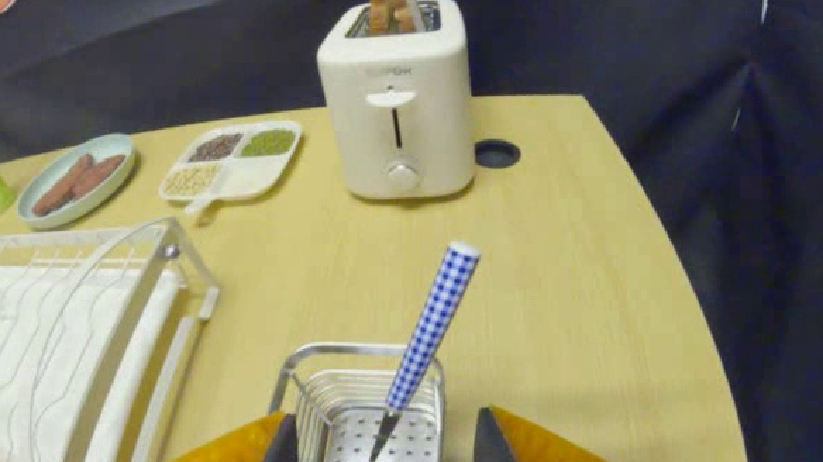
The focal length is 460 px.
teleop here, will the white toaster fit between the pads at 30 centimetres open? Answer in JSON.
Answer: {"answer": true}
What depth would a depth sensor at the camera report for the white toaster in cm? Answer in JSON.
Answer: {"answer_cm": 31.3}
